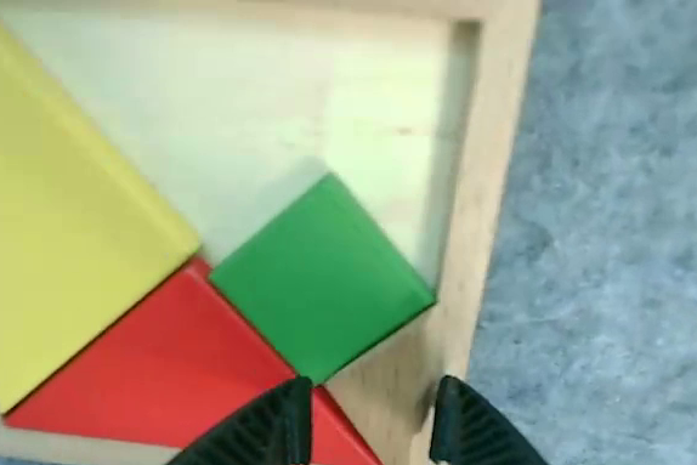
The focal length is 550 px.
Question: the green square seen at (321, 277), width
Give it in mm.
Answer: around 35 mm

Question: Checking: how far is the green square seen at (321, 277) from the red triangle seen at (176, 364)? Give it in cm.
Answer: around 4.1 cm

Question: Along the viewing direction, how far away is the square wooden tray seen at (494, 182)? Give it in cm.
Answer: around 10.9 cm

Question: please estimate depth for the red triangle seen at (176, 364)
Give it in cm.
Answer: around 12.6 cm

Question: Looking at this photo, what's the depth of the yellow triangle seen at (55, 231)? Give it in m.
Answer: around 0.115 m

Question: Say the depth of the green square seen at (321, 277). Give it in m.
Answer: around 0.115 m

